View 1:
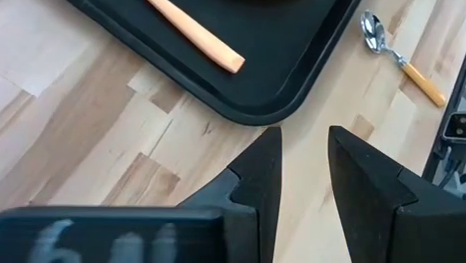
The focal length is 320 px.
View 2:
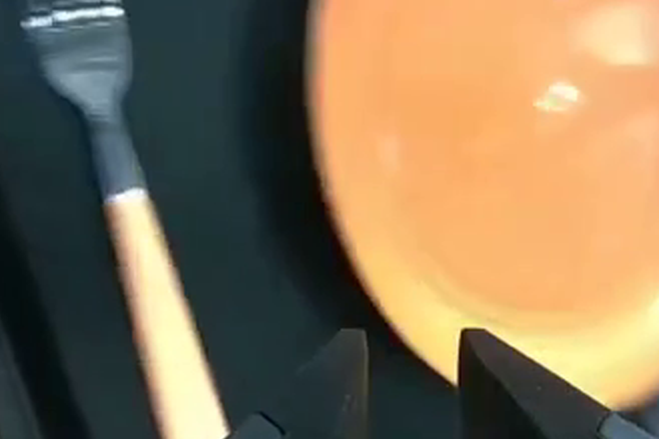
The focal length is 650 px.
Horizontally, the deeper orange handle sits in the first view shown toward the right.
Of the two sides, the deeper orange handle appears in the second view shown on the left.
